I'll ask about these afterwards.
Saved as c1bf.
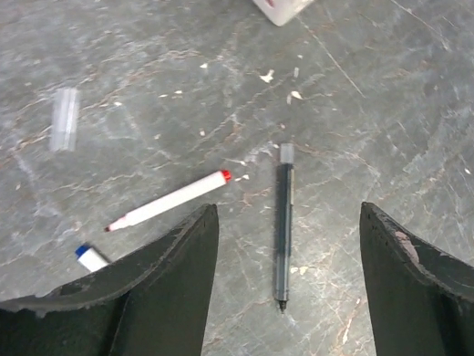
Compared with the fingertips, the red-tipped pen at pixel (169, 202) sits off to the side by 79 millimeters left.
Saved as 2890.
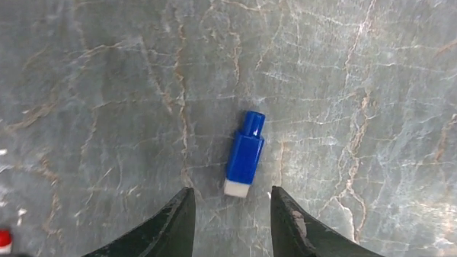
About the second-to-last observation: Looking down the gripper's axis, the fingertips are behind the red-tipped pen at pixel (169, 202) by 65 millimeters.
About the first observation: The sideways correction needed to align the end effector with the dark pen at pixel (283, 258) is 5 millimeters left.
